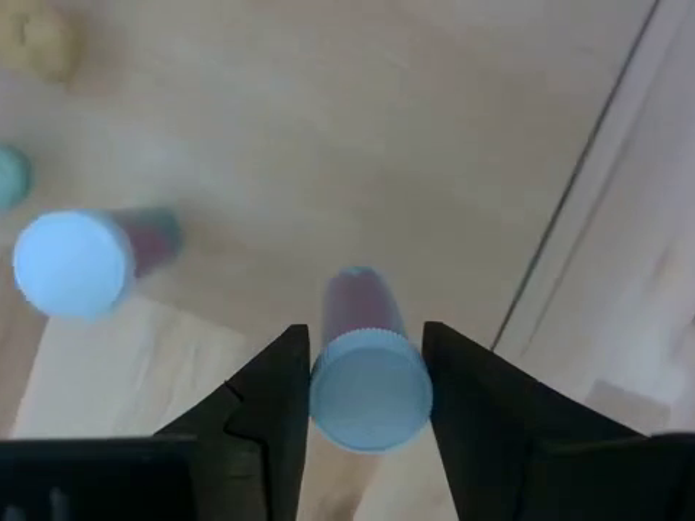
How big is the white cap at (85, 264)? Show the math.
Actual span ≈ 2.7 cm
Endpoints: (13, 264), (133, 264)
Span in the image = 133 - 13 = 120 px
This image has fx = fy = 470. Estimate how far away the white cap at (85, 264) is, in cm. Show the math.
Distance = focal length × actual span / span in the image = 470 × 2.7 / 120 = 10.6 cm
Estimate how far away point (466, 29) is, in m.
0.164
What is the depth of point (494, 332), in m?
0.183
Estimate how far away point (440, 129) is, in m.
0.169
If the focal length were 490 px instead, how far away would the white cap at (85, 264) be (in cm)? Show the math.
Distance = focal length × actual span / span in the image = 490 × 2.7 / 120 = 11.0 cm
